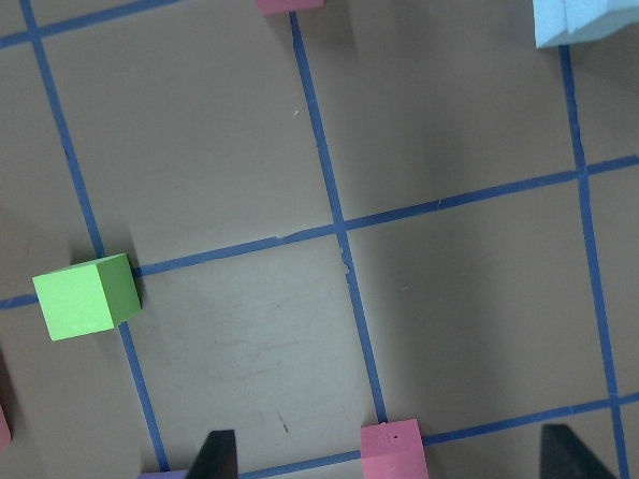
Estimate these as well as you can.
depth reading for the block at (87, 298): 44 centimeters
side shift to align with the block at (87, 298): 25 centimeters to the left
